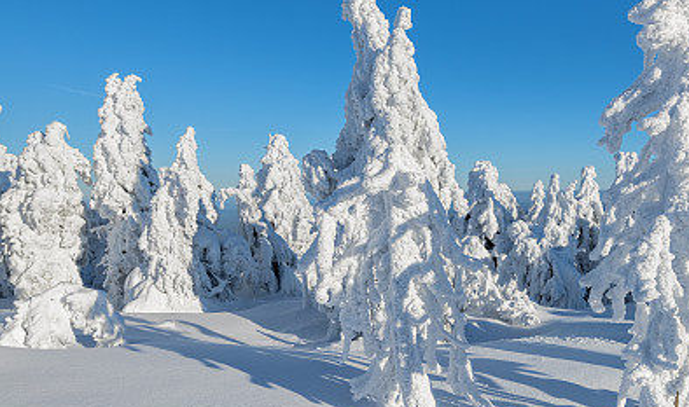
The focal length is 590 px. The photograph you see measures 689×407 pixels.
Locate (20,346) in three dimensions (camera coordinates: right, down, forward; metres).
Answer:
(-8.49, 3.92, 18.54)

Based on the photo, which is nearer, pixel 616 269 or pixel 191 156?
pixel 616 269

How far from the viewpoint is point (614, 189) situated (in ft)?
28.3

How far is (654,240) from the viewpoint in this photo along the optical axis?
778 cm

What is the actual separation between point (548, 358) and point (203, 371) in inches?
352

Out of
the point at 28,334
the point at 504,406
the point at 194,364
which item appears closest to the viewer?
the point at 504,406

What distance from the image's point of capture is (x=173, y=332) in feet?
77.9

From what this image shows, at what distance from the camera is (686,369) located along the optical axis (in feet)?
27.0

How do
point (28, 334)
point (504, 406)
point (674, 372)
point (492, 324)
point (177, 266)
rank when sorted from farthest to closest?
point (177, 266)
point (492, 324)
point (28, 334)
point (504, 406)
point (674, 372)

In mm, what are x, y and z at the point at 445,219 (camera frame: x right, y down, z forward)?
(1915, 294, 10753)

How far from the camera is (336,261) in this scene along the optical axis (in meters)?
11.1

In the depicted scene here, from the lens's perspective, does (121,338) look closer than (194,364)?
No

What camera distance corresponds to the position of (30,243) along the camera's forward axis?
93.6ft

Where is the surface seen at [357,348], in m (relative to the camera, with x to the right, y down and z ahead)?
(0.60, 4.76, 19.68)

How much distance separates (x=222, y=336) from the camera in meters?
24.5

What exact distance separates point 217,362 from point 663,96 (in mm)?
12086

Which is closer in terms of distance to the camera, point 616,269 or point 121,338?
point 616,269

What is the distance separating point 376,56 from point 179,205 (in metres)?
25.2

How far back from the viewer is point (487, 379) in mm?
14050

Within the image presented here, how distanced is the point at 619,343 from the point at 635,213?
1148cm

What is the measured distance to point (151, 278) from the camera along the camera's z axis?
106 feet

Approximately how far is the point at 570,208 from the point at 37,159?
32.7 metres

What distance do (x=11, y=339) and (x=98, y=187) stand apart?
616 inches
